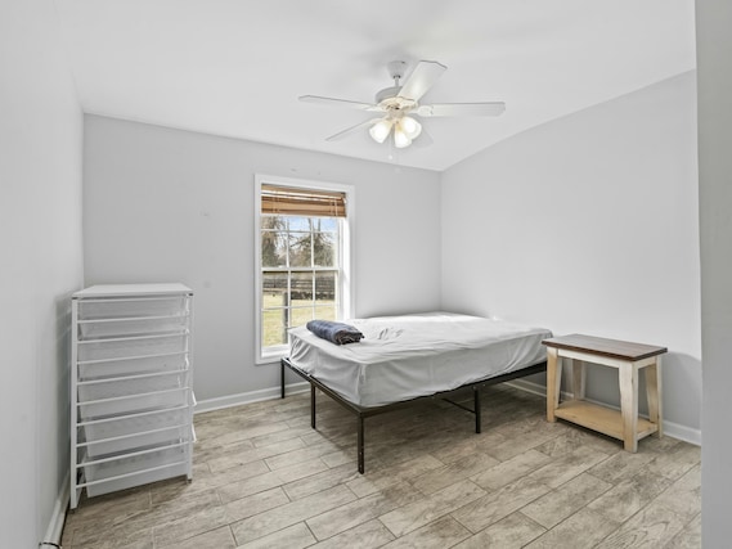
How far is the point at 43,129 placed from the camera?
1609mm

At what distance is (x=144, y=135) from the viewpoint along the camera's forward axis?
3008 millimetres

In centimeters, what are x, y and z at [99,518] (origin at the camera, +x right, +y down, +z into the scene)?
(-137, 125, 188)

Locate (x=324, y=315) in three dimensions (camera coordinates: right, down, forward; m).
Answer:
(-0.45, 0.45, 4.09)

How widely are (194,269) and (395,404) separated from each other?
6.67 feet

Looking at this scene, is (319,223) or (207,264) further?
(319,223)

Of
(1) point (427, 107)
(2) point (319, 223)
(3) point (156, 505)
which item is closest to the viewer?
(3) point (156, 505)

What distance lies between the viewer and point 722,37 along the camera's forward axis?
661mm

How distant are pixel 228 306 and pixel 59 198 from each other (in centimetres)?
163

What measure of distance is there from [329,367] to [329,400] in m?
0.92

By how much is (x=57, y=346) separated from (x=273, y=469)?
1.41 m

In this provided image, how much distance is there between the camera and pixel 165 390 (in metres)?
2.19

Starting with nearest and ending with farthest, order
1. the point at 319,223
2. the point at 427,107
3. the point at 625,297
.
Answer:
the point at 427,107 < the point at 625,297 < the point at 319,223

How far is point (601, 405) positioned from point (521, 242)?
1620 millimetres

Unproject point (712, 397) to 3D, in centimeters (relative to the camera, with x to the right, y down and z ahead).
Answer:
(60, 21, 68)

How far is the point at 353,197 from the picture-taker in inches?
162

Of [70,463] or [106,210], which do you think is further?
[106,210]

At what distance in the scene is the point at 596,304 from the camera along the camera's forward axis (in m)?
3.32

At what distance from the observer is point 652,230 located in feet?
9.70

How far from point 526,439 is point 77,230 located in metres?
3.54

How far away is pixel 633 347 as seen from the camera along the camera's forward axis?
2.90m

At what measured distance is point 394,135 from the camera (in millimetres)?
2721
